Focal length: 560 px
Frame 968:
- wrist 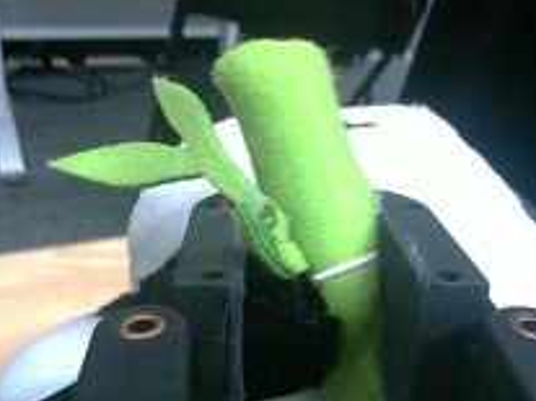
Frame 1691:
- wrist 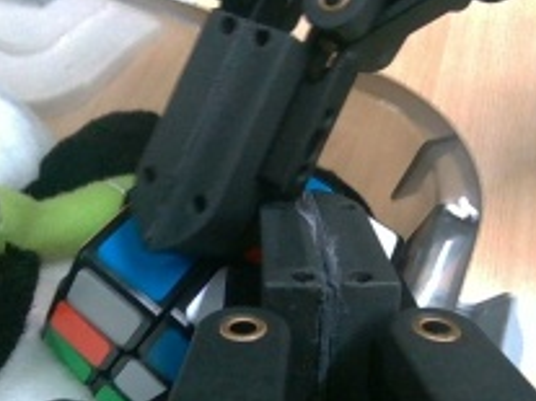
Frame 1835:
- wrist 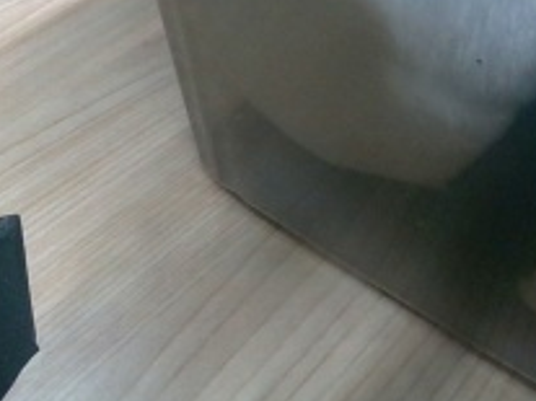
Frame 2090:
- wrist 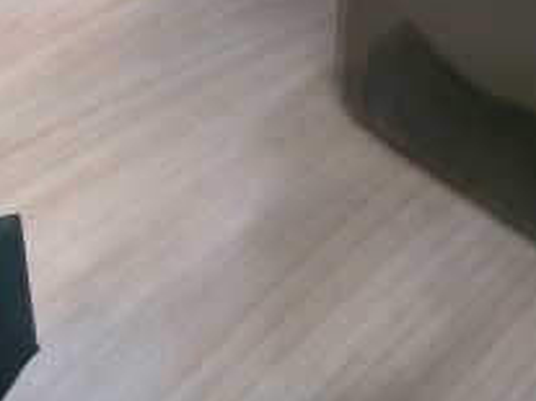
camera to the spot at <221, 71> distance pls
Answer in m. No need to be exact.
approx. 0.2 m

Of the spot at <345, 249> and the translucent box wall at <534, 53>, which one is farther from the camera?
the spot at <345, 249>

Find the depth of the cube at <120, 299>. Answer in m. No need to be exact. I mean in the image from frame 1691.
approx. 0.1 m

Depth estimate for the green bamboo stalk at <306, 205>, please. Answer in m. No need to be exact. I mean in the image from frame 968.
approx. 0.1 m

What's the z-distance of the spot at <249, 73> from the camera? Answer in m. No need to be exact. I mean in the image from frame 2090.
approx. 0.2 m

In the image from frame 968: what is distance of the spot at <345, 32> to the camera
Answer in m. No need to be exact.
approx. 1.0 m

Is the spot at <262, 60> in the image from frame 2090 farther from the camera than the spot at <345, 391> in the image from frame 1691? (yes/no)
yes

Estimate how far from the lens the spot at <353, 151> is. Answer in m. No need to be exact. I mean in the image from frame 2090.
approx. 0.2 m

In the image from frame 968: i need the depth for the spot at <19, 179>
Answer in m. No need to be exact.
approx. 1.5 m

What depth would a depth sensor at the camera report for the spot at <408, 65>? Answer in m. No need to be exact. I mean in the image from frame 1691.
approx. 0.3 m

